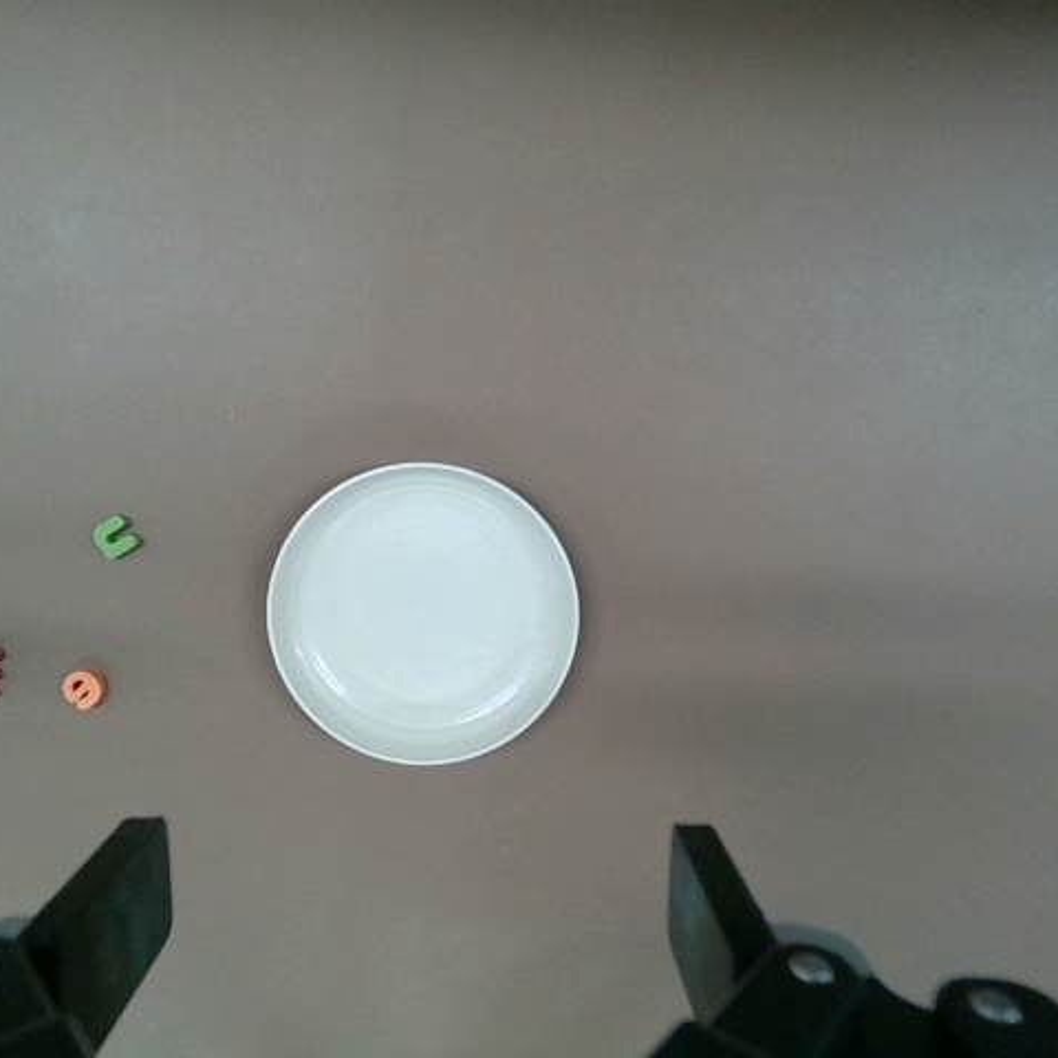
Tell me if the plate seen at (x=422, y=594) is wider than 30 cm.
No

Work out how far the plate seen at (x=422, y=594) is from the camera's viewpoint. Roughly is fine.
56 cm

